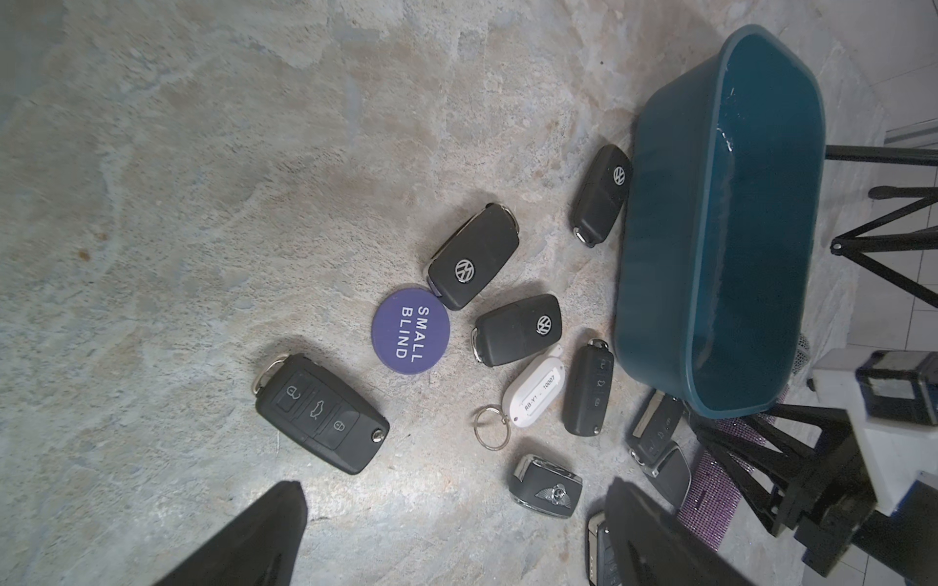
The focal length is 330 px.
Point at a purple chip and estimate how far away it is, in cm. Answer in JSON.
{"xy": [412, 318], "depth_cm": 18.7}
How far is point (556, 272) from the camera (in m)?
0.238
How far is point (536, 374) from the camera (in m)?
0.221
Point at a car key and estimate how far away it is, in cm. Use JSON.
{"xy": [310, 406], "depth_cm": 15.5}
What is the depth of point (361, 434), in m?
0.167
